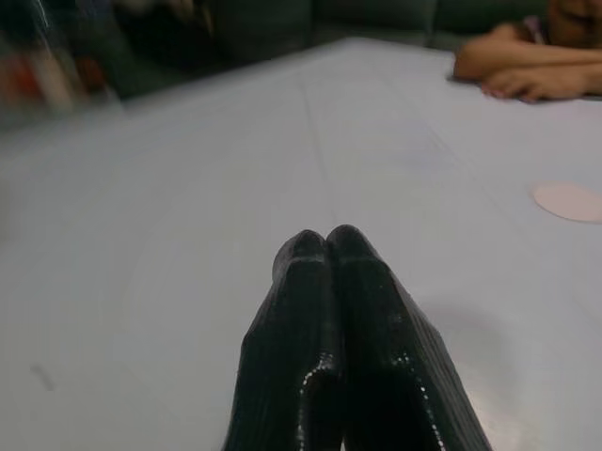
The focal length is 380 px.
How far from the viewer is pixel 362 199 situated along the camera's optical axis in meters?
0.259

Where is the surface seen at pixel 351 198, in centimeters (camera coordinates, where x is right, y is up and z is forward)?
(3.4, 1.5, 26.0)

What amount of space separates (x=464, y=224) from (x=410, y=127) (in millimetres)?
158

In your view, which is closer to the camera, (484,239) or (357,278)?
(357,278)

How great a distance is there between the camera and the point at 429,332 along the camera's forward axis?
0.066 meters

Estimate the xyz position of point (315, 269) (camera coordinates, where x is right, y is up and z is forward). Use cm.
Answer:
(0.3, -0.9, 7.2)

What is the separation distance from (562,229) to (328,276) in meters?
0.226

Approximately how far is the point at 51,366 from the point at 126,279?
5.1 cm

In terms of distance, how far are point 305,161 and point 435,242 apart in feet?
0.410

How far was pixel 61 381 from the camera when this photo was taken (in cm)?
14.6

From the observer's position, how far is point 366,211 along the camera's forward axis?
0.246m

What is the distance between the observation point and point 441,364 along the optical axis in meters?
0.060

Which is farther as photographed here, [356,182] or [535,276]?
[356,182]

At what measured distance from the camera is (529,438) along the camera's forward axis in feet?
0.435

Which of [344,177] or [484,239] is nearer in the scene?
[484,239]

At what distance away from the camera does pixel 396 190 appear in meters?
0.269

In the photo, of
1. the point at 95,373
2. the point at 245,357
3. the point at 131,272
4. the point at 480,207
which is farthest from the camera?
the point at 480,207

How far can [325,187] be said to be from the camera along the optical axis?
271 mm

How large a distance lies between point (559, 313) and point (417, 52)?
0.744 meters

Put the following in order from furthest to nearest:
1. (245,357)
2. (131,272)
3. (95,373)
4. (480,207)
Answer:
(480,207) → (131,272) → (95,373) → (245,357)

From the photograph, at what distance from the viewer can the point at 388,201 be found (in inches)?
10.13

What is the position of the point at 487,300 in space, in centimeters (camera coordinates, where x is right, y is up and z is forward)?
(9.1, -3.8, 18.6)

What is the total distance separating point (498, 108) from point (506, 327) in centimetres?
33.1
